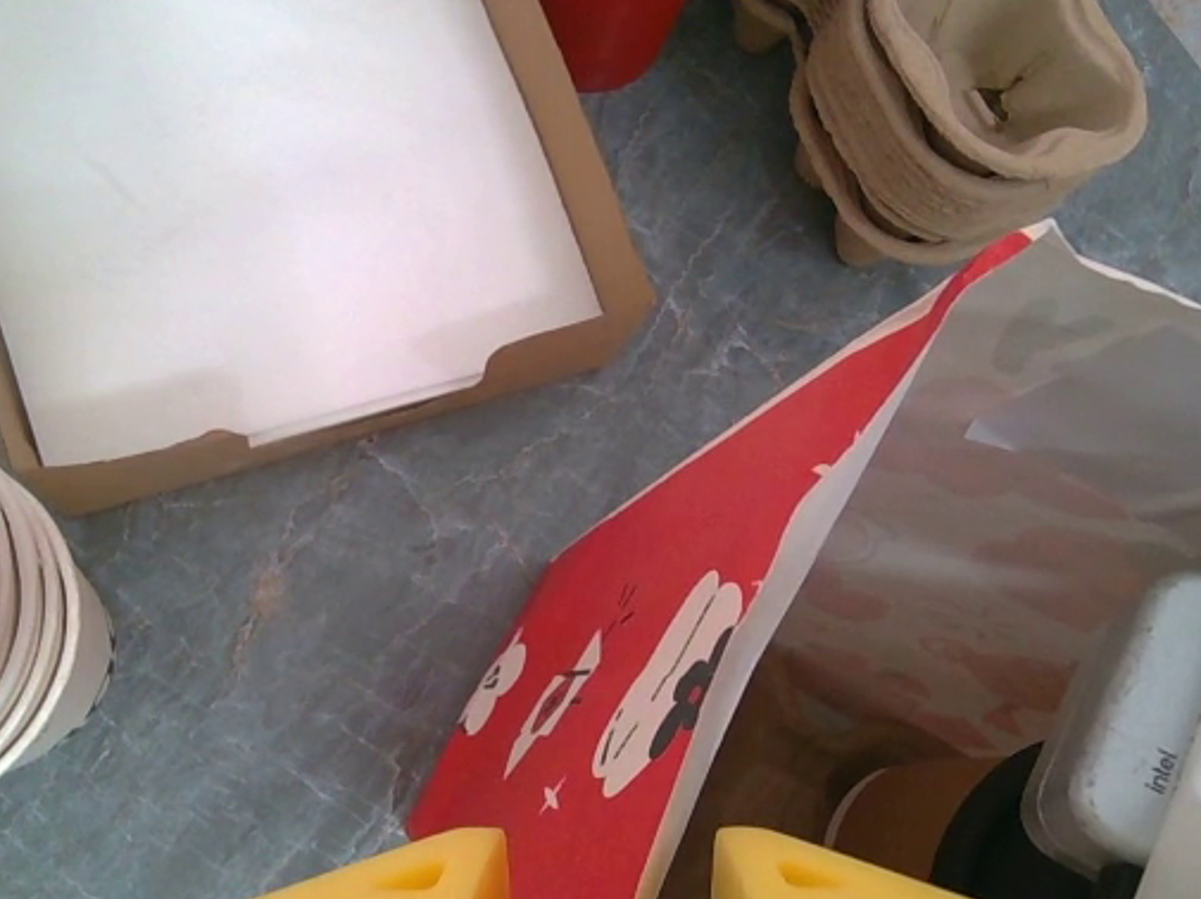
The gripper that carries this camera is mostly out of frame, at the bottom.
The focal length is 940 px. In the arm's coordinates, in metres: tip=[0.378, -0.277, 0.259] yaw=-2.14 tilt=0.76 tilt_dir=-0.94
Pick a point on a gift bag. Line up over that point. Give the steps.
Gift bag: at (923, 531)
Where the gripper would land: (591, 862)
Gap right in the picture ≈ 0.097 m
Gap up in the picture ≈ 0.058 m
Picture right, in the arm's axes = (cos(yaw), sin(yaw)) = (cos(-2.14), sin(-2.14)) = (-0.539, -0.842)
Picture up, in the arm's axes = (-sin(yaw), cos(yaw)) = (0.842, -0.539)
Move = gap right × picture right + gap up × picture up = 0.097 × (-0.539, -0.842) + 0.058 × (0.842, -0.539) = (-0.003, -0.113) m
New position = tip + move = (0.378, -0.277) + (-0.003, -0.113) = (0.375, -0.390) m
Distance to move = √((-0.003)² + (-0.113)²) = 0.113 m
Lined up already (within 0.02 m)? 0.113 ≥ 0.02, so no
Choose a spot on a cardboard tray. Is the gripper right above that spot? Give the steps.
Cardboard tray: at (574, 348)
Where the gripper would land: (591, 862)
Gap right in the picture ≈ 0.055 m
Gap up in the picture ≈ 0.152 m
Picture right, in the arm's axes = (cos(yaw), sin(yaw)) = (cos(-2.14), sin(-2.14)) = (-0.539, -0.842)
Picture up, in the arm's axes = (-sin(yaw), cos(yaw)) = (0.842, -0.539)
Move = gap right × picture right + gap up × picture up = 0.055 × (-0.539, -0.842) + 0.152 × (0.842, -0.539) = (0.098, -0.128) m
New position = tip + move = (0.378, -0.277) + (0.098, -0.128) = (0.476, -0.405) m
Distance to move = √(0.098² + (-0.128)²) = 0.161 m
Lined up (within 0.02 m)? 0.161 ≥ 0.02, so no
